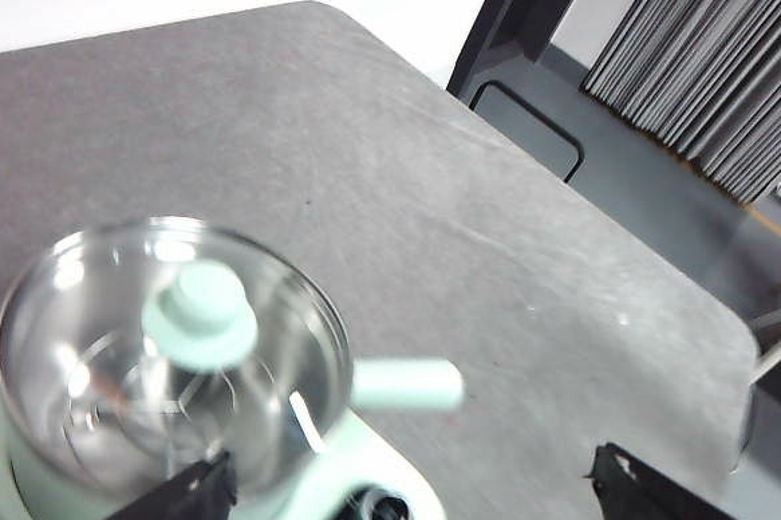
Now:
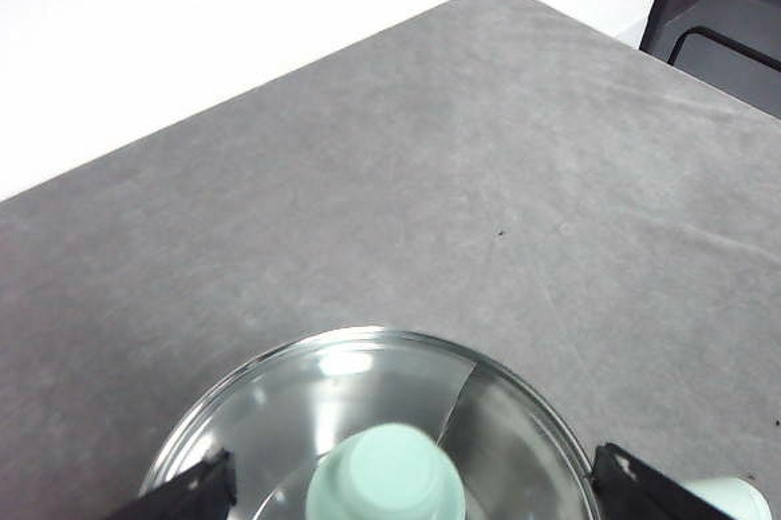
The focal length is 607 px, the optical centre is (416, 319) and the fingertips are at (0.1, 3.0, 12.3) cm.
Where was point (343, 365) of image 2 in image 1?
[172, 253]
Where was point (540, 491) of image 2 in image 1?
[314, 361]
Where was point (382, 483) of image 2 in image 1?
[204, 295]
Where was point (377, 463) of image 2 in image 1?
[201, 284]
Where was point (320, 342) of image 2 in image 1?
[160, 225]
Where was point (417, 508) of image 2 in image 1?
[226, 314]
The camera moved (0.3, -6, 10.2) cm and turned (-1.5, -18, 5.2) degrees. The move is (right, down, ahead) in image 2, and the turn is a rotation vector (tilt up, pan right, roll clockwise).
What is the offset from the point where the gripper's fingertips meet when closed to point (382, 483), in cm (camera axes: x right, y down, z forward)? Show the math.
Same point in image 1: (204, 295)
Lens distortion: small
With the camera's turn undone = (204, 295) rotated by (1.5, 18, -5.2) degrees = (400, 291)
Shift in y = 291 - 483 = -192 px
Pixels from centre = 291 - 319 = -28 px
Depth = (focal length * move down - pixels from centre * move ahead) / shift = (607 * (-6) - (-28) * 10.2) / (-192) = (-3642 - (-285.6)) / (-192) = -3356.4 / (-192) = 17.5 cm
Right of the camera = (x - centre x) * depth / focal length = (382 - 416) * 17.5 / 607 = -1.0 cm
Down from the camera = (y - centre y) * depth / focal length = (483 - 319) * 17.5 / 607 = 4.7 cm
Offset = (right, down, depth) - fingertips = (-1.0, 4.7, 17.5) - (0.1, 3.0, 12.3) = (-1.1, 1.7, 5.2) cm
Would the fingertips close on that exact spot? no
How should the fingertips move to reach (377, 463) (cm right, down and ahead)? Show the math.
Same point in image 1: (201, 284)
Lens distortion: small
With the camera's turn undone = (201, 284) rotated by (1.5, 18, -5.2) degrees = (397, 281)
Shift in y = 281 - 463 = -182 px
Pixels from centre = 281 - 319 = -38 px
Depth = (focal length * move down - pixels from centre * move ahead) / shift = (607 * (-6) - (-38) * 10.2) / (-182) = (-3642 - (-387.6)) / (-182) = -3254.4 / (-182) = 17.9 cm
Right of the camera = (x - centre x) * depth / focal length = (377 - 416) * 17.9 / 607 = -1.2 cm
Down from the camera = (y - centre y) * depth / focal length = (463 - 319) * 17.9 / 607 = 4.2 cm
Offset = (right, down, depth) - fingertips = (-1.2, 4.2, 17.9) - (0.1, 3.0, 12.3) = (-1.3, 1.2, 5.6) cm
Would the fingertips close on that exact spot? no
